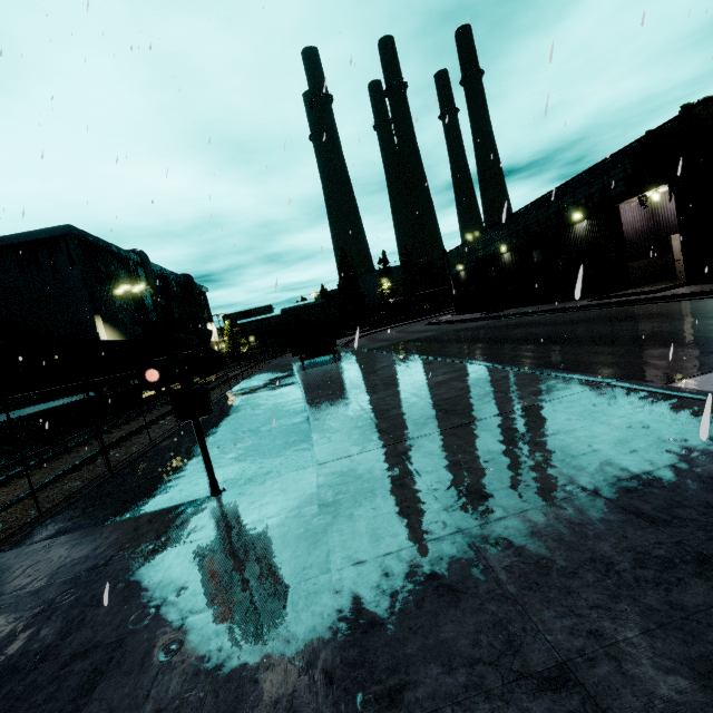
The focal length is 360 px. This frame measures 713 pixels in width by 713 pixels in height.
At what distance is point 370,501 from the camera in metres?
3.96

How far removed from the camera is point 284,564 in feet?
10.6

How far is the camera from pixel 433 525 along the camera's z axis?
3275mm

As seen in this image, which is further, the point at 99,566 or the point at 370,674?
the point at 99,566

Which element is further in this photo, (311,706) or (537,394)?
(537,394)

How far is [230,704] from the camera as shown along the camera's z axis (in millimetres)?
2049

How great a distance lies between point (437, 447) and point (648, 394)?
10.4 ft

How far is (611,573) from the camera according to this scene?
233cm

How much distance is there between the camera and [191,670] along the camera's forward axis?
234cm

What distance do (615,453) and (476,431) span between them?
1.80 m

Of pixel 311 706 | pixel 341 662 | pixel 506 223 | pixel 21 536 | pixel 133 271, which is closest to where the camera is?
pixel 311 706

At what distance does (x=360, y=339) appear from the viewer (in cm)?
4828

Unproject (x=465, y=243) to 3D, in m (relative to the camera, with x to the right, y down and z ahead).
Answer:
(11.97, -12.46, 39.28)

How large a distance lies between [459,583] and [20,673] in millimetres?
3321

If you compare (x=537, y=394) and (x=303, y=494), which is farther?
(x=537, y=394)

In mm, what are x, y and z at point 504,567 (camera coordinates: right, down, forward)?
(1070, 1530, 2584)

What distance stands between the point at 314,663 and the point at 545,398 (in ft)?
17.4

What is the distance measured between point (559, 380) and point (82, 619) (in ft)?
24.7

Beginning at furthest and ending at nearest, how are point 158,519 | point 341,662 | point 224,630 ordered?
point 158,519 > point 224,630 > point 341,662

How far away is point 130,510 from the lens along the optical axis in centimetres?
594

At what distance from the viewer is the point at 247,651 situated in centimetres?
238

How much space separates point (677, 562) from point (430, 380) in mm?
7369

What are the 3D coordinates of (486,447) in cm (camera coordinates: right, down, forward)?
(170, 119, 467)
